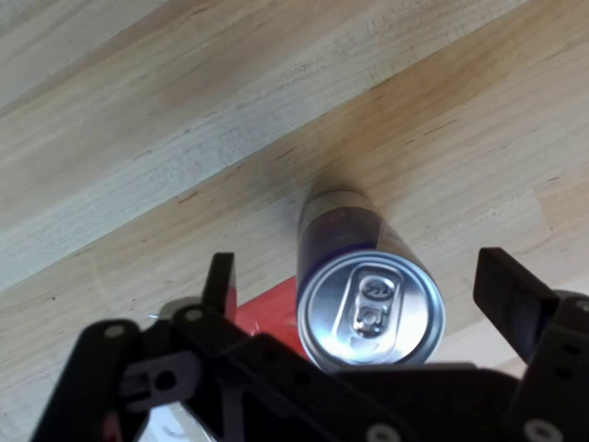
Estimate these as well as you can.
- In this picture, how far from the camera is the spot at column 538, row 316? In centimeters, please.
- 12.6 centimeters
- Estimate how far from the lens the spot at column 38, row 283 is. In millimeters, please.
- 300 millimeters
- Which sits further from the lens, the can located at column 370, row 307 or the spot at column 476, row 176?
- The spot at column 476, row 176
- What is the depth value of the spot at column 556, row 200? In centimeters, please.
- 28.3 centimeters
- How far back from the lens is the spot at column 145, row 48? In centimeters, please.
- 26.4 centimeters
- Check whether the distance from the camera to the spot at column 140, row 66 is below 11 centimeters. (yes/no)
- No
